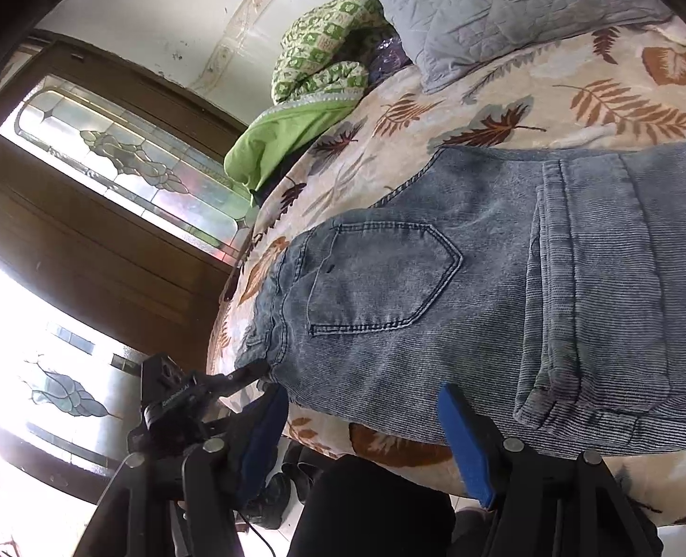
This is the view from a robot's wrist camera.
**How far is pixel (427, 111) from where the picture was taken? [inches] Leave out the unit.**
15.5

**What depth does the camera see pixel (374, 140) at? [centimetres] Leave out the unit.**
44.6

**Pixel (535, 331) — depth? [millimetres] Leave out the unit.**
126

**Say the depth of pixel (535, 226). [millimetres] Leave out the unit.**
159

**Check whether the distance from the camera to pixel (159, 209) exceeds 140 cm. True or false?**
false

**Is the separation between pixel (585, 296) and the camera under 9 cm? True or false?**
false

